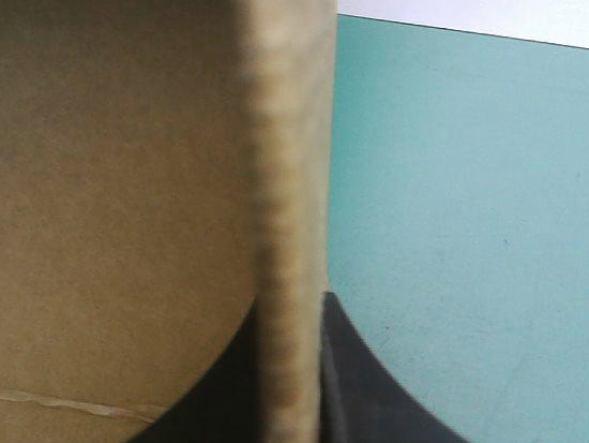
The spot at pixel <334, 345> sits nine centimetres from the camera.
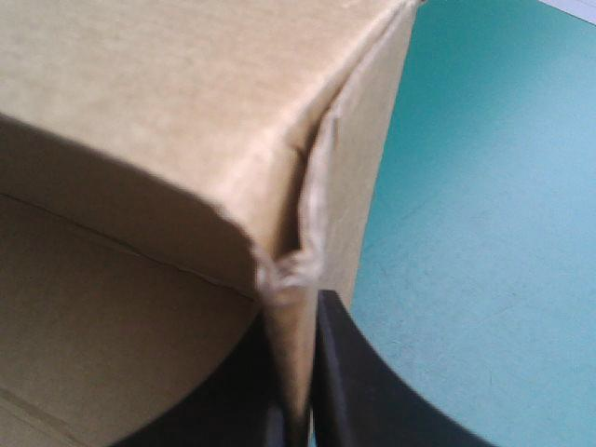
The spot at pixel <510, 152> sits thirty-four centimetres from the camera.
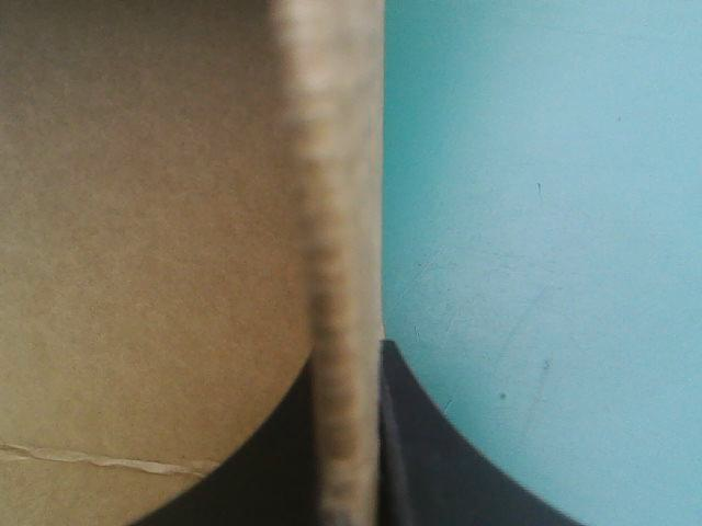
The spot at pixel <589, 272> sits forty-one centimetres from the camera.
